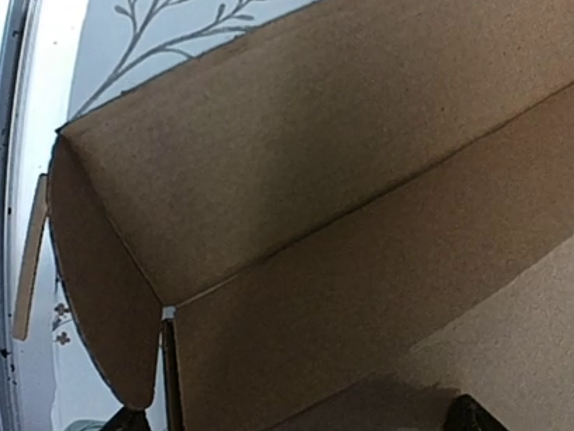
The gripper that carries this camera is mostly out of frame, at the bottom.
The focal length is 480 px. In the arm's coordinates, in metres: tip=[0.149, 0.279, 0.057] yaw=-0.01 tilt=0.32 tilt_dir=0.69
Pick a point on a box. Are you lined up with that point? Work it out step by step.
Box: pixel (453, 180)
Spot straight below the gripper: (297, 427)
Offset right in the picture ≈ 0.054 m
Offset up in the picture ≈ 0.043 m
Picture right, in the arm's axes = (cos(yaw), sin(yaw)) = (cos(-0.01), sin(-0.01)) = (1.000, -0.010)
Picture up, in the arm's axes = (-sin(yaw), cos(yaw)) = (0.010, 1.000)
Move = offset right × picture right + offset up × picture up = 0.054 × (1.000, -0.010) + 0.043 × (0.010, 1.000) = (0.054, 0.042) m
New position = tip + move = (0.149, 0.279) + (0.054, 0.042) = (0.203, 0.321) m
Length of the move = √(0.054² + 0.042²) = 0.068 m
Lined up (within 0.02 m)? 0.068 ≥ 0.02, so no
